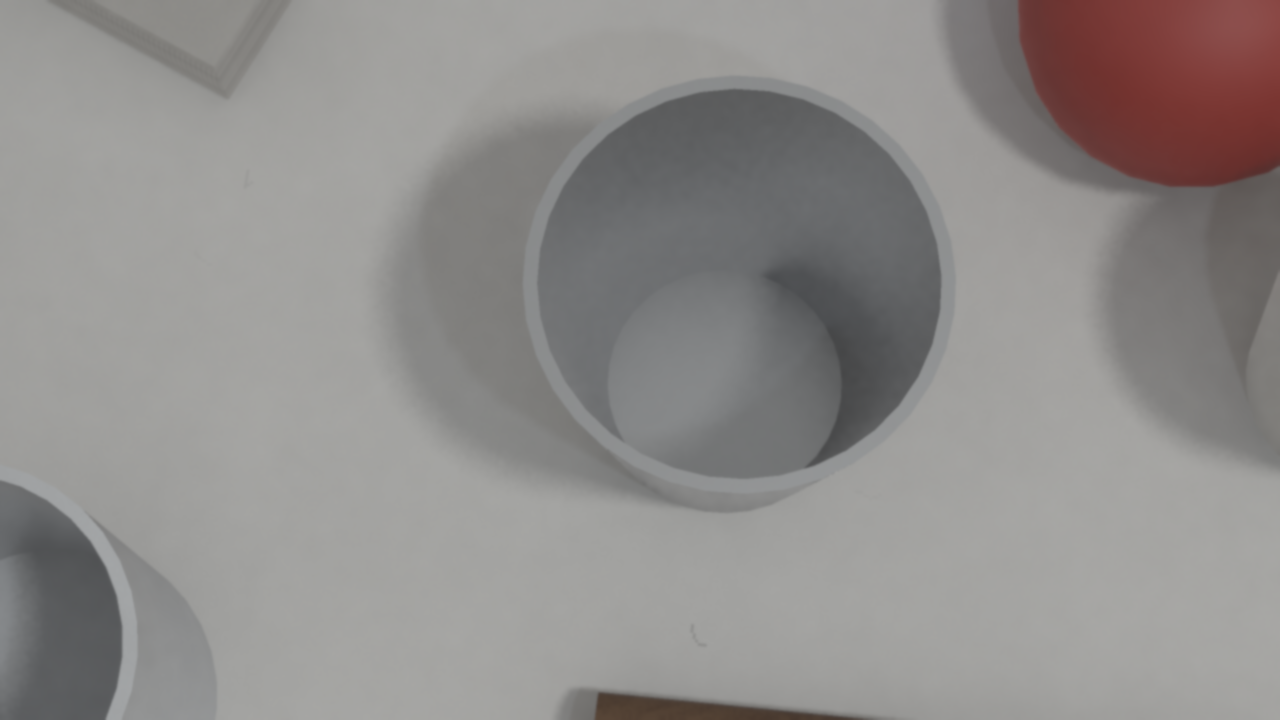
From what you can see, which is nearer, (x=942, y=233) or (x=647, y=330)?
(x=942, y=233)

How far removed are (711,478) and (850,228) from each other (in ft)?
0.280

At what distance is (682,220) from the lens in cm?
59.7

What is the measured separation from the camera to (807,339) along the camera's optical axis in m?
0.624

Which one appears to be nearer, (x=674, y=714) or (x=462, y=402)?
(x=674, y=714)

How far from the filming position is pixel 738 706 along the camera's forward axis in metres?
0.593

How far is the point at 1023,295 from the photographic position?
0.631 metres

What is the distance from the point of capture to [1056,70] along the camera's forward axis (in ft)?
1.945

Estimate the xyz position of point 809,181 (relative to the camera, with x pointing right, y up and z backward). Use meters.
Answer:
(0.038, 0.040, -0.572)

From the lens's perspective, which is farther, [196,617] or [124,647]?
[196,617]

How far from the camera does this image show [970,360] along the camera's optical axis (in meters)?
0.627

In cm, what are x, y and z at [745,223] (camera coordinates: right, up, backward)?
(2.5, 3.2, -60.2)

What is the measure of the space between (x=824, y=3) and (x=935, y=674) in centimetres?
17.3

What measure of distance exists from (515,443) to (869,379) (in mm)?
92

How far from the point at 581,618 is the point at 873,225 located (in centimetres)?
12.3

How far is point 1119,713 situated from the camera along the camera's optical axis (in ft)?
1.991

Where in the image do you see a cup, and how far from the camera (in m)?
[738, 288], 0.627 m

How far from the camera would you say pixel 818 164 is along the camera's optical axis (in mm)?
562
